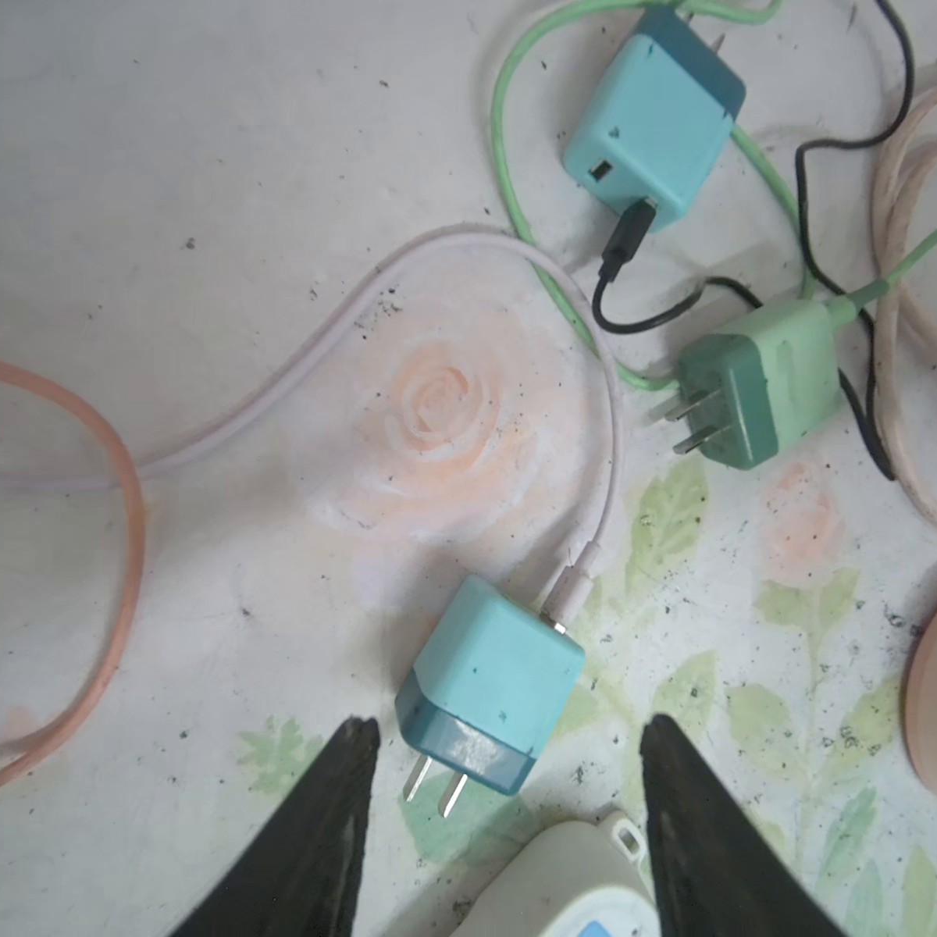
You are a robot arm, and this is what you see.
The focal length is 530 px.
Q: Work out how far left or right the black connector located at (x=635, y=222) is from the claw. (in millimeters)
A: right by 42
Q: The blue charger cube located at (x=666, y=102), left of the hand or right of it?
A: right
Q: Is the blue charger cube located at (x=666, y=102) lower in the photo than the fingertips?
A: no
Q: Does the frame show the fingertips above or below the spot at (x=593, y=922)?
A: above
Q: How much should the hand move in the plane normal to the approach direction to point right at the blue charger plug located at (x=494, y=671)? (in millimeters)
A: left by 3 / down by 32
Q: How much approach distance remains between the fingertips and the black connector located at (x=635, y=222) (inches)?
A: 4.6
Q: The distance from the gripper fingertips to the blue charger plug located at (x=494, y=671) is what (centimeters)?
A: 5.6
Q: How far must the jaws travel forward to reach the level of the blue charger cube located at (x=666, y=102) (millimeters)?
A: 123
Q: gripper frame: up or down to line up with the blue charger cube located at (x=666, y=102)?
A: up
